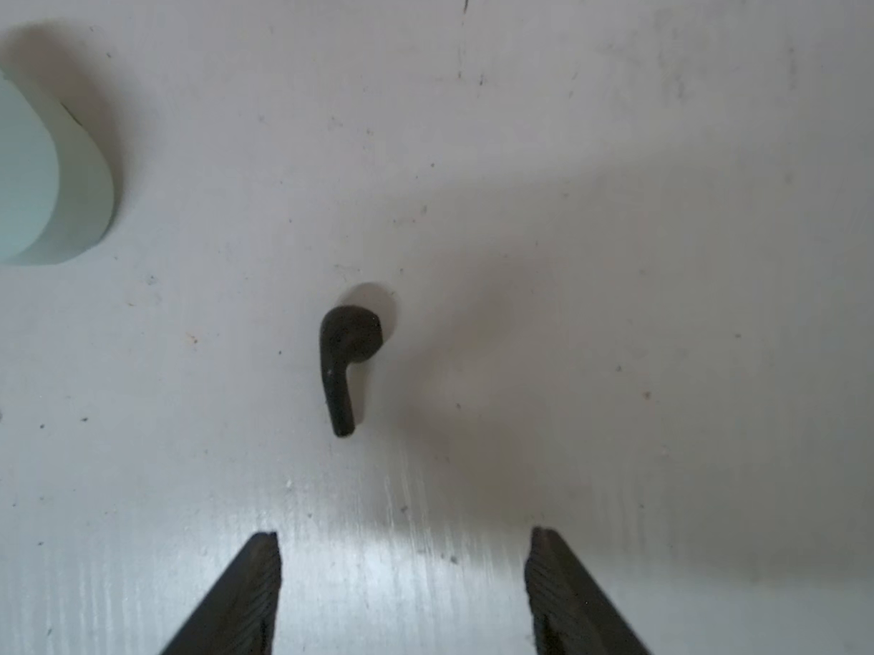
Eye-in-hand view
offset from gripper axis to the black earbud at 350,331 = left by 1.2 cm, up by 2.2 cm
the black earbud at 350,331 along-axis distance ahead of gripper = 4.3 cm
